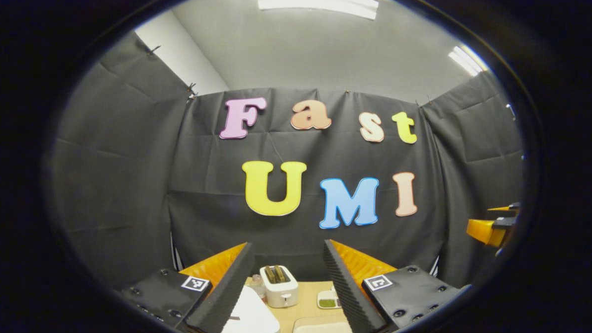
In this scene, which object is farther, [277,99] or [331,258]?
[277,99]

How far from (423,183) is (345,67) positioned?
2.030 metres

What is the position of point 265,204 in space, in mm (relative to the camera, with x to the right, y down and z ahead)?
(-169, 244, 862)

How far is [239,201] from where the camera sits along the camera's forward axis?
855 millimetres

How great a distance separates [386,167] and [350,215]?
0.431 metres

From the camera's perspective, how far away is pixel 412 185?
0.902 metres

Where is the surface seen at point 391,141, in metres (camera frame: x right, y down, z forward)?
(0.687, -0.208, 0.979)

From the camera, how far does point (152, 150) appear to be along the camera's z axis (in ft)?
2.171

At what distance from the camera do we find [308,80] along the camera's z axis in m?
2.238

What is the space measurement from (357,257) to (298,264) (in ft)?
2.974

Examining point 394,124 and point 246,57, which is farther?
point 246,57

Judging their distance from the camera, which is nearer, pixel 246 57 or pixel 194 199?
pixel 194 199

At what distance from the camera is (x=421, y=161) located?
926 millimetres

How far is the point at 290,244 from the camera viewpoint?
821 millimetres

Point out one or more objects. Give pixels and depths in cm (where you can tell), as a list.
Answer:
- divided dish (326, 299)
- white rice cooker (250, 321)
- white toaster (279, 288): 45.9 cm
- small bottle (254, 283): 47.3 cm

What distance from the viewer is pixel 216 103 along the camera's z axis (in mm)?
1011

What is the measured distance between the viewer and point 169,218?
749mm

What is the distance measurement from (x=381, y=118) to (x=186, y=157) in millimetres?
1432
